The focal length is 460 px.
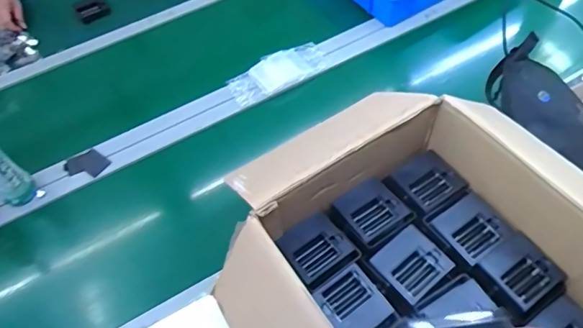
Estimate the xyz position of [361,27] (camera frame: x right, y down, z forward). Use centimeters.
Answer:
(16.9, -32.9, 109.7)

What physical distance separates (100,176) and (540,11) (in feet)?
4.000

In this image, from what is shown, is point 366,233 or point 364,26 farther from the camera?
point 364,26

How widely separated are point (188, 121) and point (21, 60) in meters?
0.543

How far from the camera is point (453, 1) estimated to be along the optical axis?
1121 millimetres

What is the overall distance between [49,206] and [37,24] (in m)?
0.644

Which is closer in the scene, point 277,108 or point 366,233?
point 366,233

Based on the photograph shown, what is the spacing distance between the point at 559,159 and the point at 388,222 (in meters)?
0.262

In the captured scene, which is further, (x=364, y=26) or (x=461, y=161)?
(x=364, y=26)

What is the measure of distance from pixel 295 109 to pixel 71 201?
0.538 metres

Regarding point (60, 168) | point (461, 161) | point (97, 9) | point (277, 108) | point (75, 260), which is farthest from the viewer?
point (75, 260)

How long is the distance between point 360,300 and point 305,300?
0.119m

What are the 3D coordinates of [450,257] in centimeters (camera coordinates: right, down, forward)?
(22.3, 13.0, 63.7)

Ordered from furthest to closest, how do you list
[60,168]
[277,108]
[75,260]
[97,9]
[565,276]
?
[75,260]
[97,9]
[277,108]
[60,168]
[565,276]

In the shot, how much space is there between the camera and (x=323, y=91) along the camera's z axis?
1.109m

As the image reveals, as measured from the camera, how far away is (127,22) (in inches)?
48.28

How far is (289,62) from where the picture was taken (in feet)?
3.368

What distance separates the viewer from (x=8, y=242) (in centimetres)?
93.7

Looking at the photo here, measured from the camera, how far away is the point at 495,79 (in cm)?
91.5

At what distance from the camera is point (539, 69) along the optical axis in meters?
0.827

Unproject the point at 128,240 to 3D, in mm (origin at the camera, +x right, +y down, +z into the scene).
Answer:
(-562, 264, 1570)

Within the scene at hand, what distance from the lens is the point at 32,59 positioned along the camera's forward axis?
120.2 centimetres

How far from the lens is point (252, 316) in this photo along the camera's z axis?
58.2 cm
